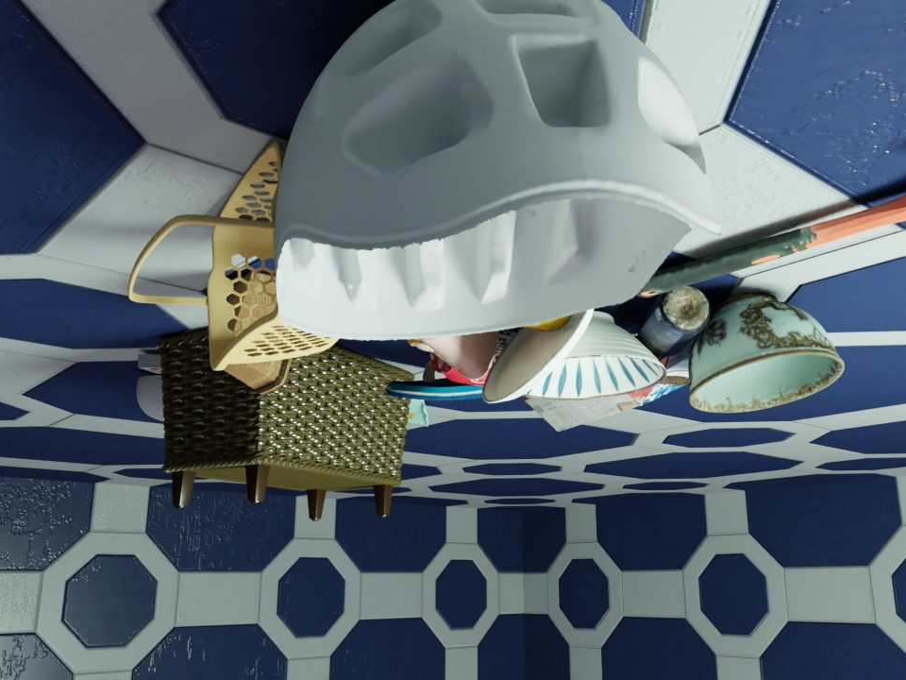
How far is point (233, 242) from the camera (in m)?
0.58
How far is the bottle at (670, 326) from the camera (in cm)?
94.1
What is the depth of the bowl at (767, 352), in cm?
92.1
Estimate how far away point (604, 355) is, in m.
0.92
